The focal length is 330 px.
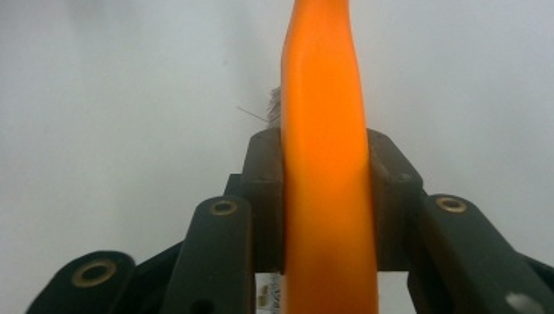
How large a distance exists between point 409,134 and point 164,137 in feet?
0.471

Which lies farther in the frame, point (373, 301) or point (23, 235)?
point (23, 235)

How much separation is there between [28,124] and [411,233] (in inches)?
9.34

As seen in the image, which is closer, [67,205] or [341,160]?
[341,160]

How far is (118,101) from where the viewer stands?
0.215 meters

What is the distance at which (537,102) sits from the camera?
0.606 feet

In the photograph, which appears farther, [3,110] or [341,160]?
[3,110]

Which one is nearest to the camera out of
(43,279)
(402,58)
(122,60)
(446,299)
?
(446,299)

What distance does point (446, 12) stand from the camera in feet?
0.708

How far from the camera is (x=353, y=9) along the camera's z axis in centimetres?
22.4

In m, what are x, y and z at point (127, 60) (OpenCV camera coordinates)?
(-0.100, -0.065, 0.227)

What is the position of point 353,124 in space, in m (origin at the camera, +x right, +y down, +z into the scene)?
(0.017, -0.007, 0.072)

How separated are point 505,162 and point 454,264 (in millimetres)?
152

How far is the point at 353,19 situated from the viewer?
221 millimetres

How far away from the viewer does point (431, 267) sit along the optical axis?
0.066 m

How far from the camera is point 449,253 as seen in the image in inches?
2.24

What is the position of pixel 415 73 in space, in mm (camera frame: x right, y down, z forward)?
(86, -51, 200)

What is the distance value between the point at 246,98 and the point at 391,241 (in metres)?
0.149

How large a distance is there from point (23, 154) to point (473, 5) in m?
0.303

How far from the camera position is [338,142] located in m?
0.070

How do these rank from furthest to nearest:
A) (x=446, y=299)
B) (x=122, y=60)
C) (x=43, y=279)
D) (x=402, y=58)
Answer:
(x=122, y=60) > (x=402, y=58) > (x=43, y=279) > (x=446, y=299)

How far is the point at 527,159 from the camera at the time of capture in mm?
173

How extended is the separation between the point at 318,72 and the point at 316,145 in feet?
0.056
